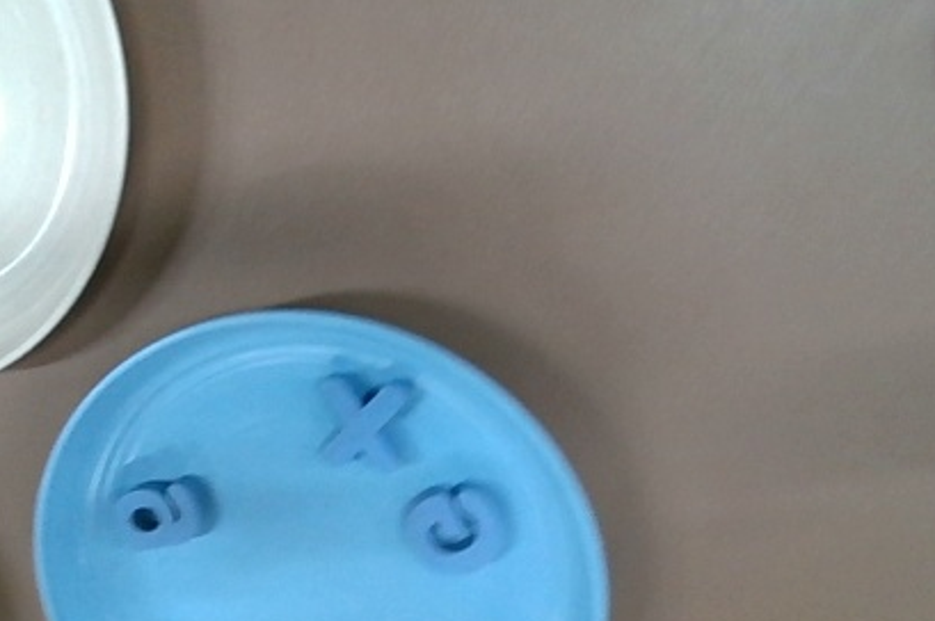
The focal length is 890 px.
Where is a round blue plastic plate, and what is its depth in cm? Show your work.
Pixel: (307, 592)
Edge pixels: (36, 524), (602, 553)
Span in the image = sqrt((602 - 36)**2 + (553 - 524)**2) = 567 px
Real span ~ 19.5 cm
Distance from the camera = focal length * real span / span in the image = 890 * 19.5 / 567 = 30.6 cm
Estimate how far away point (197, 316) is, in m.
0.30
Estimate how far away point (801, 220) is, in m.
0.26
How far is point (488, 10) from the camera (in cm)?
25.8
